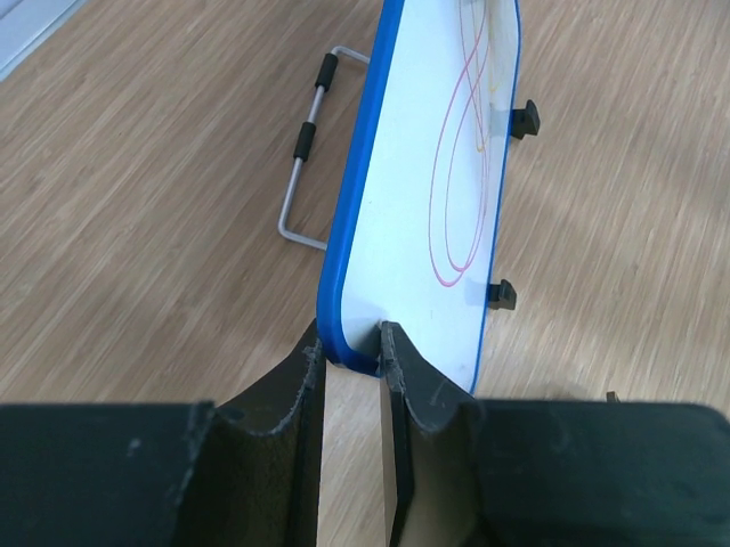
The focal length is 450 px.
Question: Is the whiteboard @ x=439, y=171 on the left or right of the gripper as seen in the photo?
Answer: Right.

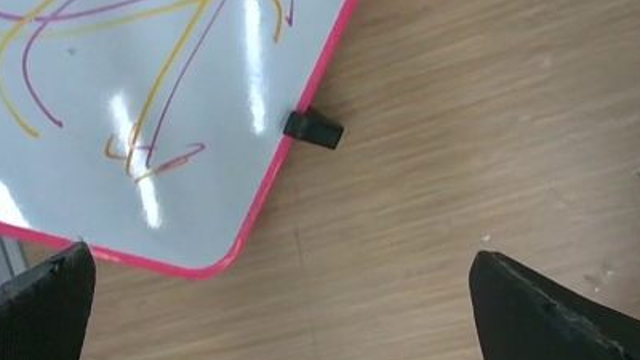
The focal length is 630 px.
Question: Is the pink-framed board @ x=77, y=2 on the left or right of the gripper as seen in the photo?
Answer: Left.

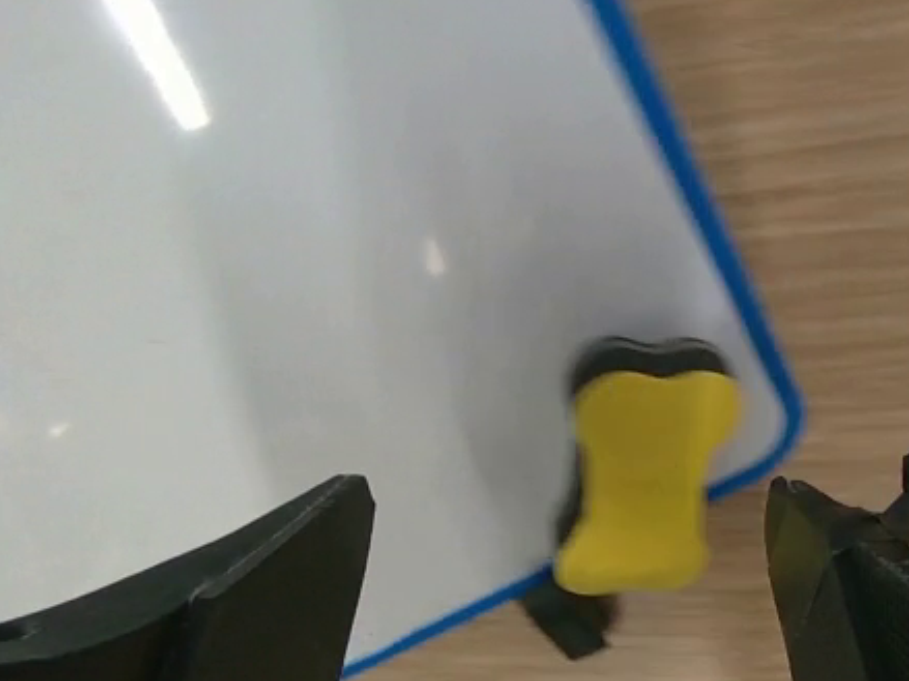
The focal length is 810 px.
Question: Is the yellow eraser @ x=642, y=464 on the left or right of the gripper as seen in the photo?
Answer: Right.

